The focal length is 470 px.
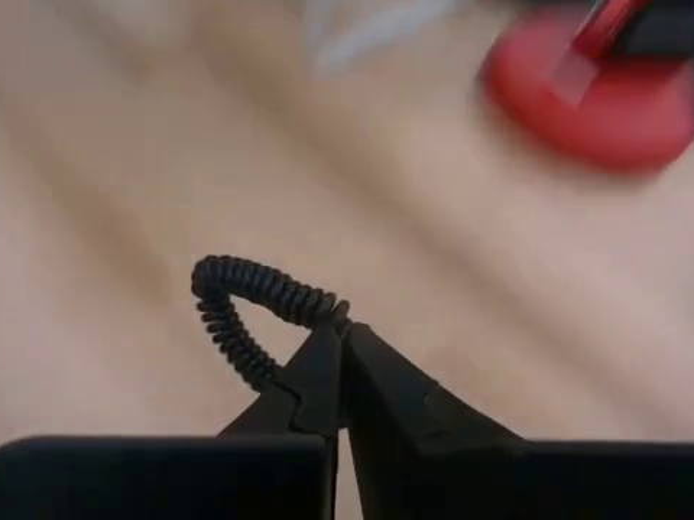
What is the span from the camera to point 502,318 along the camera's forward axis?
24.6cm

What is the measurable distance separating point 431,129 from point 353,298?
0.137 meters

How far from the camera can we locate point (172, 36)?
1.021 feet

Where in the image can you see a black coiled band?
(247, 276)

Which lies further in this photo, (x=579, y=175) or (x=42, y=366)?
(x=579, y=175)

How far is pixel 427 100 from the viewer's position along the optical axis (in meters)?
0.323

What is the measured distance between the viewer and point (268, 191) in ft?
0.850

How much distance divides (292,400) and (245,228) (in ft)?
0.608

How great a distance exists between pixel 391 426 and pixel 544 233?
242 mm

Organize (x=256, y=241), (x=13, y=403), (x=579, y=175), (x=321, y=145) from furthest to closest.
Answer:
(x=579, y=175) → (x=321, y=145) → (x=256, y=241) → (x=13, y=403)

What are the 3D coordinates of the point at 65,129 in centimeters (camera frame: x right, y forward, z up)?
(-16.2, 25.5, 7.5)

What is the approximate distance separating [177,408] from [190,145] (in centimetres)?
15.0

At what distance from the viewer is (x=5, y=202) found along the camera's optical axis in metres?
0.224

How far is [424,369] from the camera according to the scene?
0.223 m

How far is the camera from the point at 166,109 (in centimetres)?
27.7

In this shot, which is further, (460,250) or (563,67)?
(563,67)

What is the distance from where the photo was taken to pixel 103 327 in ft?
0.664

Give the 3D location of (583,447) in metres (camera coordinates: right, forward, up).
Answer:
(0.018, 0.038, -0.014)
